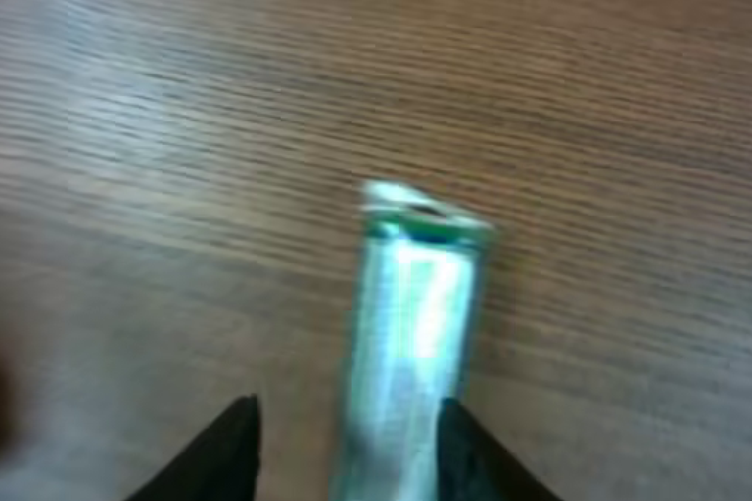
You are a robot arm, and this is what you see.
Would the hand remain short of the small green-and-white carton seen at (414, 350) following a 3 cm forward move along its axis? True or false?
false
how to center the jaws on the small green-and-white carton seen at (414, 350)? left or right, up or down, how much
right by 1.5 cm, then up by 0.4 cm
